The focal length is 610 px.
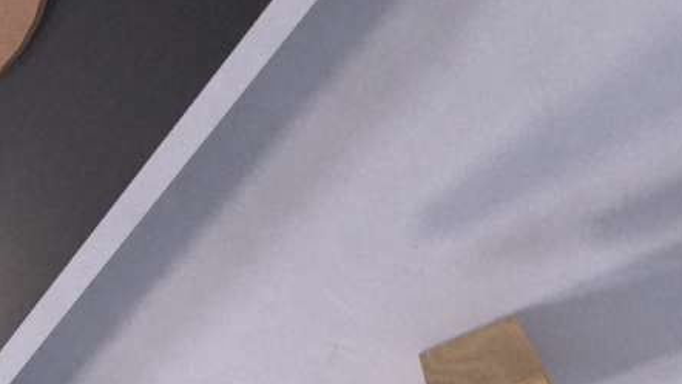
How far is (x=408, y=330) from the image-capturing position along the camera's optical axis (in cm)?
17.2

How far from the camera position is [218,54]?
15.0 centimetres

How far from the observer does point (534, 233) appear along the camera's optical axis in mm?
164

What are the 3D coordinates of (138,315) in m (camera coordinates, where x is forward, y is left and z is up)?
(0.169, 0.057, -0.035)

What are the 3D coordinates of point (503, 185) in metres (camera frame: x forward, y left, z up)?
(0.159, -0.042, 0.001)

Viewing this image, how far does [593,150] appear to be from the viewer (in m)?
0.156

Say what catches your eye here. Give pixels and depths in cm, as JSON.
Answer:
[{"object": "tray", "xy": [442, 219], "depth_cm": 16.2}]

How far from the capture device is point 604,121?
0.154 metres

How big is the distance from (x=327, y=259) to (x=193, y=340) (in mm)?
46

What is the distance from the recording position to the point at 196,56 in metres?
0.150

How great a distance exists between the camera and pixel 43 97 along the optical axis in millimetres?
152

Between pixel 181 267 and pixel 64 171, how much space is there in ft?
0.130

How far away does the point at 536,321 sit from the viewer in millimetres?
172
